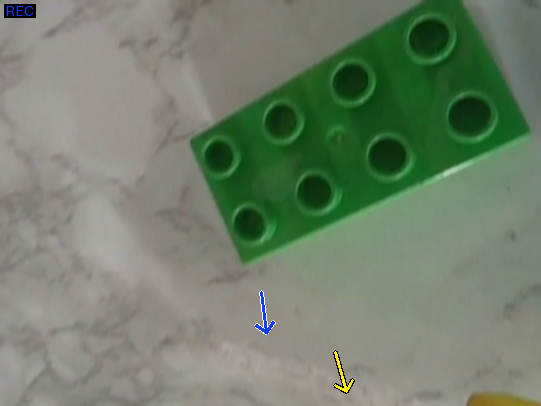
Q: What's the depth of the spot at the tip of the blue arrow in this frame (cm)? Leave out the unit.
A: 14.9
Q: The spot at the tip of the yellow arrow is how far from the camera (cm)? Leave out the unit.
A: 14.2
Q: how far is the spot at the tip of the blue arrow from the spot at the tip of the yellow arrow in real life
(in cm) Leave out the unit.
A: 2.4
